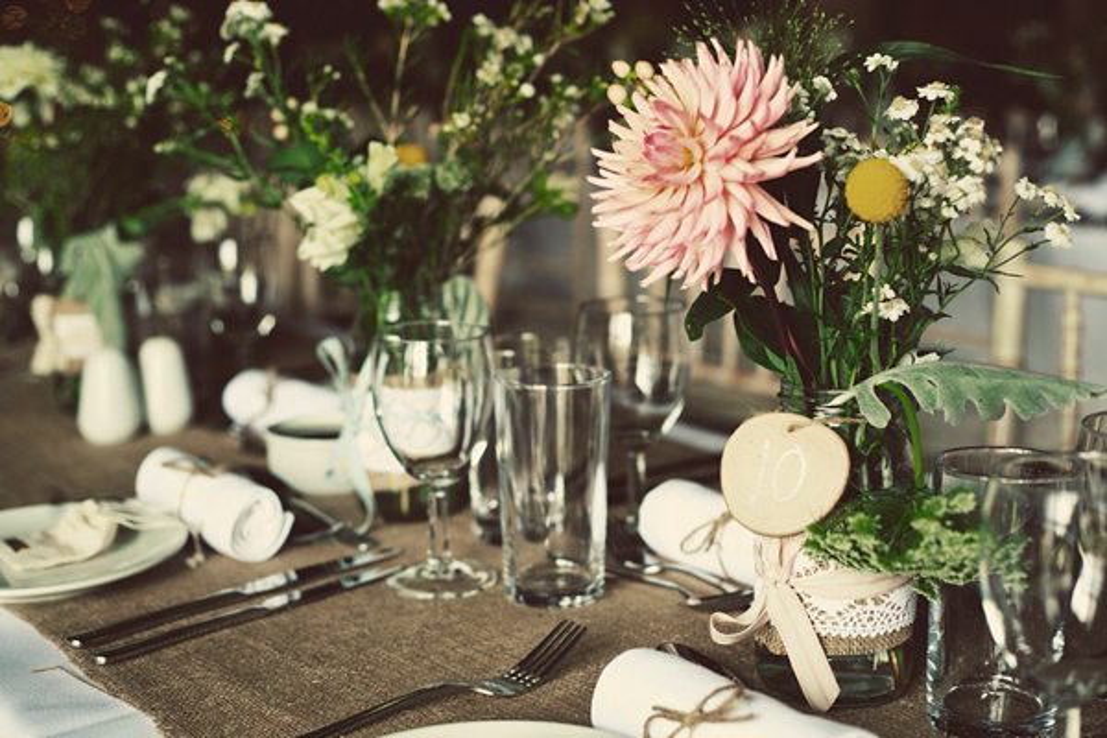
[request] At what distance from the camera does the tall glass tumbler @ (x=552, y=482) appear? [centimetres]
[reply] Estimated at 97.6 cm.
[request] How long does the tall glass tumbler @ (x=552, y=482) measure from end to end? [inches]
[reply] close to 5.6 in
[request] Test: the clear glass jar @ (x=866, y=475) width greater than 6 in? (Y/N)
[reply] N
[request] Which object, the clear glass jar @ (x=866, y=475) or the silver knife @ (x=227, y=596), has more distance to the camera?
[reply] The silver knife, by depth.
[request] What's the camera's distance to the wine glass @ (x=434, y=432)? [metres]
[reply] 1.013 m.
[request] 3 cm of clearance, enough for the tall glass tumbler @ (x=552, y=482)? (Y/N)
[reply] N
